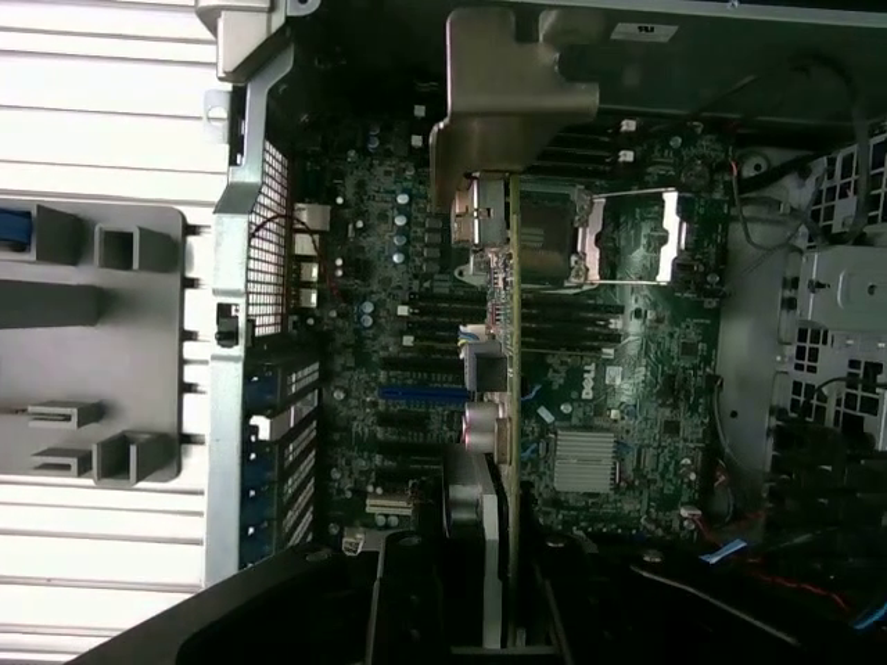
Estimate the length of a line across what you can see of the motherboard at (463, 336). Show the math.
True span ≈ 29.7 cm
Endpoints: (304, 335), (716, 340)
Apparent span = sqrt((716 - 304)^2 + (340 - 335)^2) = 412 px
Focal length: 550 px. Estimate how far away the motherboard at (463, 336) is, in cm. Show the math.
Depth = focal length * true span / apparent span = 550 * 29.7 / 412 = 39.6 cm
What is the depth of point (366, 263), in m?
0.39
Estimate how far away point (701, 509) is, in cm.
40.4
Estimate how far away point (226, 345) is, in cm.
24.3
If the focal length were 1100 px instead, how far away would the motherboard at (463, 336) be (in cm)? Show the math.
Depth = focal length * true span / apparent span = 1100 * 29.7 / 412 = 79.3 cm
